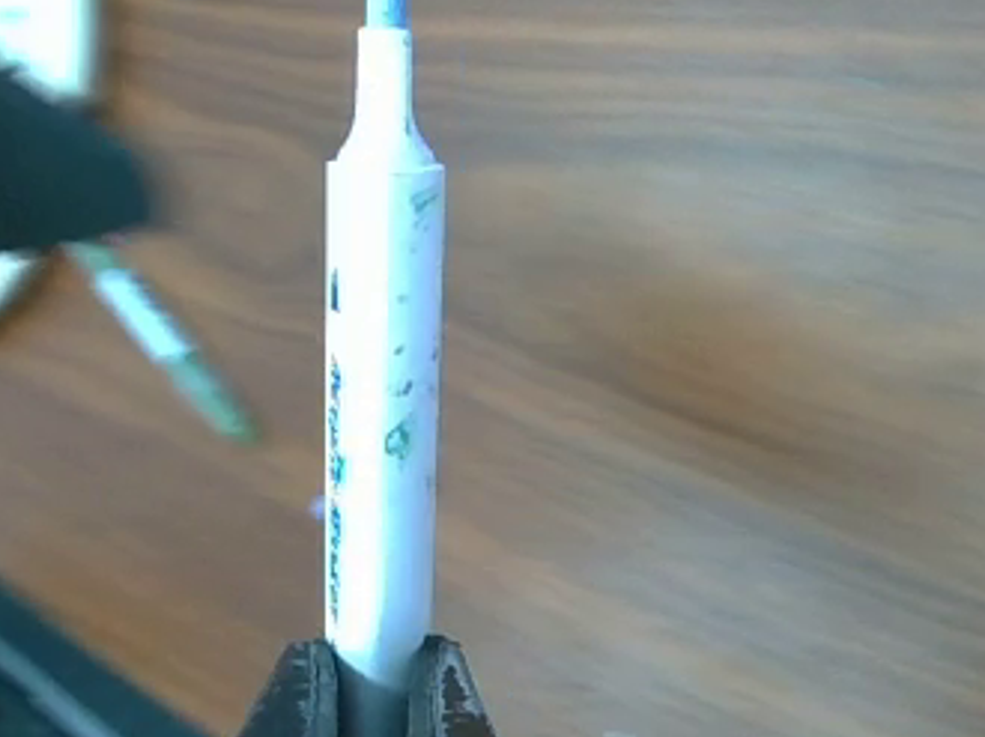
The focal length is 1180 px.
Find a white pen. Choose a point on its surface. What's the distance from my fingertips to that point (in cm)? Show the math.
Where the fingertips would meet: at (377, 667), depth ≈ 14.9 cm
White pen: at (386, 177), depth ≈ 11.9 cm
Ahead = object depth - fingertip depth = 11.9 - 14.9 = -3.0 cm
Right of the fingertips ≈ 0.1 cm
Down from the fingertips ≈ -5.3 cm
Total distance = sqrt(ahead^2 + right^2 + down^2) = sqrt((-3.0)^2 + 0.1^2 + (-5.3)^2) = 6.1 cm
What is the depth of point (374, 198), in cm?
11.9
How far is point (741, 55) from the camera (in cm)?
28.1
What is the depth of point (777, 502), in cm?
27.2
